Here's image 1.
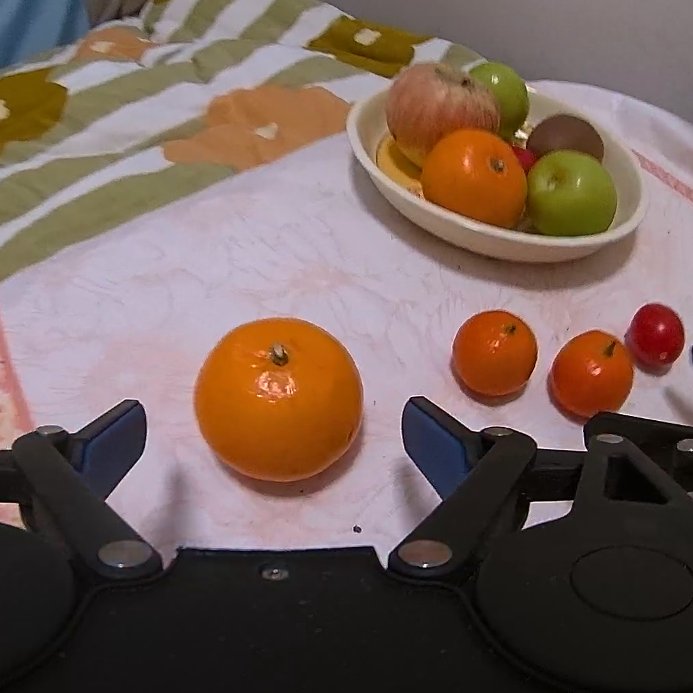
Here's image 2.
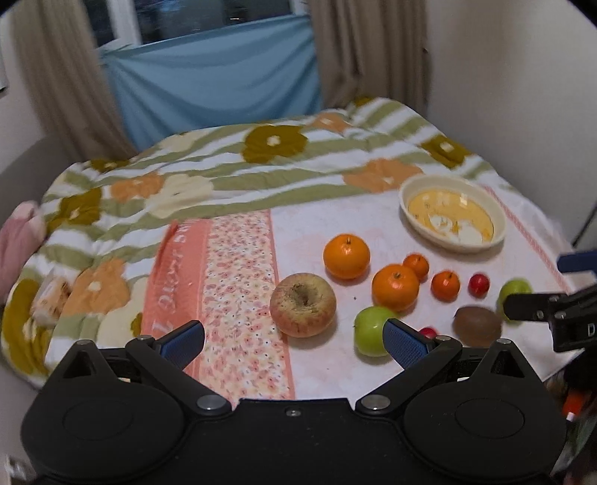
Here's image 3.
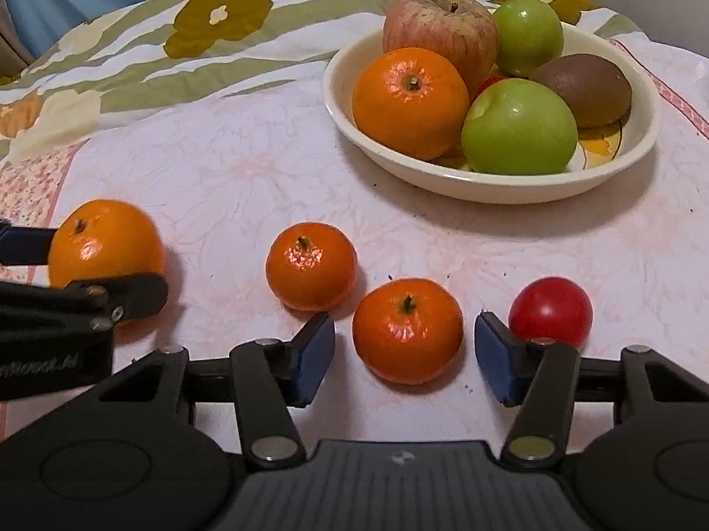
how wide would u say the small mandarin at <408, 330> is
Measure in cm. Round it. 4 centimeters
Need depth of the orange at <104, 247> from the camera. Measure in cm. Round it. 15 centimeters
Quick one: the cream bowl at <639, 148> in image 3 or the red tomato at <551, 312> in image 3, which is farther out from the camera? The cream bowl
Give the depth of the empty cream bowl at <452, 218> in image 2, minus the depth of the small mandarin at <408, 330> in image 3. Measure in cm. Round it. 28 centimeters
